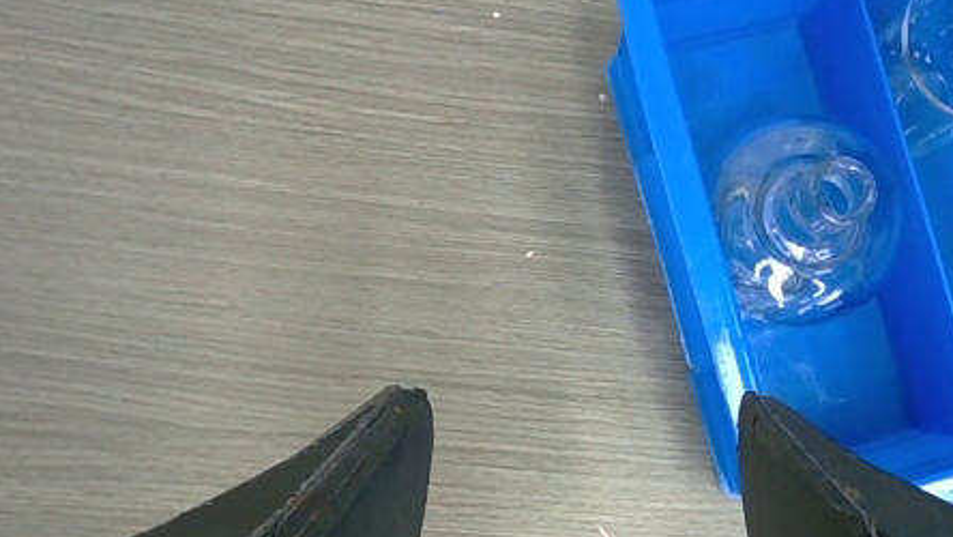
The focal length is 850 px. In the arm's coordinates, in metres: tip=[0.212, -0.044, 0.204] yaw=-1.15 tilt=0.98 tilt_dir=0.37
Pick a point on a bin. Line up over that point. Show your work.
Bin: at (666, 172)
Going straight down, the gripper lands at: (547, 397)
Error right in the picture: about 0.035 m
Error up in the picture: about 0.072 m
Picture right, in the arm's axes = (cos(yaw), sin(yaw)) = (cos(-1.15), sin(-1.15)) = (0.408, -0.913)
Picture up, in the arm's axes = (-sin(yaw), cos(yaw)) = (0.913, 0.408)
Move = error right * picture right + error up * picture up = 0.035 * (0.408, -0.913) + 0.072 * (0.913, 0.408) = (0.080, -0.003) m
New position = tip + move = (0.212, -0.044) + (0.080, -0.003) = (0.292, -0.047) m
Length of the move = sqrt(0.080^2 + (-0.003)^2) = 0.080 m
Lined up to begin with (within 0.02 m)? 0.080 >= 0.02, so no
